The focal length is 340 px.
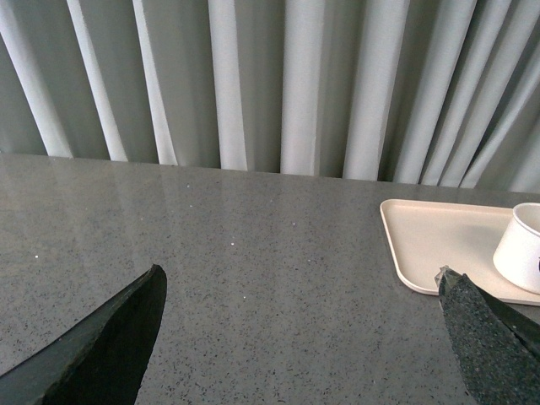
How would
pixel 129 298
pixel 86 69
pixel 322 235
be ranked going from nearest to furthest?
pixel 129 298
pixel 322 235
pixel 86 69

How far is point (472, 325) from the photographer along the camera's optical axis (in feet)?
0.275

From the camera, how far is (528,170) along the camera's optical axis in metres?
0.652

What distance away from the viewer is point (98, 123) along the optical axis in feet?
2.380

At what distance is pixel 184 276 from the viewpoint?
17.23 inches

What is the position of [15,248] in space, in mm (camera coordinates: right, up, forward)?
(-367, -59, 483)

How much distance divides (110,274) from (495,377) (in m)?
0.447

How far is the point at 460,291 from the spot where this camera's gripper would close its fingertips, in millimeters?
44

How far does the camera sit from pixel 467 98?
0.564m

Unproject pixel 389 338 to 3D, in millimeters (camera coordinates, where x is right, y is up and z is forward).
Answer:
(130, -142, 362)

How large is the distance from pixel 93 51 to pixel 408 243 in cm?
62.2

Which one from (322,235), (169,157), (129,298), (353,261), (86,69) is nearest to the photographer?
(129,298)

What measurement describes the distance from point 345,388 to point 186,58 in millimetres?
576

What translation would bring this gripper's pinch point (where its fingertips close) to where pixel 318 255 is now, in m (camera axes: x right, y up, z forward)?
(0.061, -0.046, 0.376)

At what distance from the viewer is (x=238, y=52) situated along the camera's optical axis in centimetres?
56.8

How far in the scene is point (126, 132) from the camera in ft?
2.305

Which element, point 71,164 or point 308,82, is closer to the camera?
point 308,82

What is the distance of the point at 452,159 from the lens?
2.125 feet

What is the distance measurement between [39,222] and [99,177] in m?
0.163

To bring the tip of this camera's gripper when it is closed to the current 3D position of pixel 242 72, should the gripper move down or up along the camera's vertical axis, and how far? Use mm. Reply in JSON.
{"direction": "up", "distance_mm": 258}

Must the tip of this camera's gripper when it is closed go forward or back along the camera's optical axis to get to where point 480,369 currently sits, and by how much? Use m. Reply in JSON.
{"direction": "back", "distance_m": 0.020}

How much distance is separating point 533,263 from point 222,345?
37.8 cm

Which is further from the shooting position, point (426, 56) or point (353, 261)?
point (426, 56)

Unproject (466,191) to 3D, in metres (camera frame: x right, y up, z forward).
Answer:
(0.388, 0.032, 0.659)

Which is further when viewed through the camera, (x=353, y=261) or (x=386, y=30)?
(x=386, y=30)

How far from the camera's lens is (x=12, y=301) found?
0.397 m

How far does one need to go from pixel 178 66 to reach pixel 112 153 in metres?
0.258
